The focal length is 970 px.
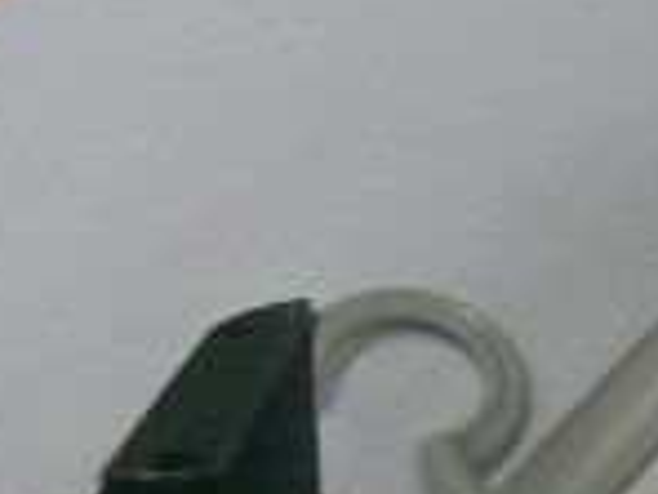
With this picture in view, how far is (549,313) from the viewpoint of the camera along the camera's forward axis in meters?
0.27

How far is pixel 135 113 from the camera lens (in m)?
0.36

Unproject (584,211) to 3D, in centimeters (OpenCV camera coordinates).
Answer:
(8.3, -1.2, 30.3)

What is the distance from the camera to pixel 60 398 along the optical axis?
265 millimetres

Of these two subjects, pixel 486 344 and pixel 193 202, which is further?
pixel 193 202

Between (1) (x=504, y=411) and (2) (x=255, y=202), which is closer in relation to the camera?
(1) (x=504, y=411)

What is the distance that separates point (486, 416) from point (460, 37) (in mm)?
188

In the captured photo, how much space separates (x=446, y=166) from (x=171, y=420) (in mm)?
254

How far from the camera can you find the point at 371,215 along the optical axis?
30.9 cm

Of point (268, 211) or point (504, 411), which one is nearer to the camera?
point (504, 411)

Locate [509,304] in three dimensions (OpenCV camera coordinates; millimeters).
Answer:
(53, 17, 277)

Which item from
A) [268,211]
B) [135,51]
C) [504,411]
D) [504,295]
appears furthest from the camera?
[135,51]

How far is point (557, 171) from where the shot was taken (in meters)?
0.32

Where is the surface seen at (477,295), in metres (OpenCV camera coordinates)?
(0.045, 0.014, 0.280)

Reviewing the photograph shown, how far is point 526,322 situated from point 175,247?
11.0 centimetres

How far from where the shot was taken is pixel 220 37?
39.1 cm

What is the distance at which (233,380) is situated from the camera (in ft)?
0.27

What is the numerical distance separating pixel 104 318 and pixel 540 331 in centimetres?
12.4

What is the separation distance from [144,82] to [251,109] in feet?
0.14

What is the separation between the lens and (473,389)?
10.02 inches

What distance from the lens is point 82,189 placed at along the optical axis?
328 mm

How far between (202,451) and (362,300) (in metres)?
0.20

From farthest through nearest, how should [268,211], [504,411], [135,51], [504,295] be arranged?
[135,51] → [268,211] → [504,295] → [504,411]
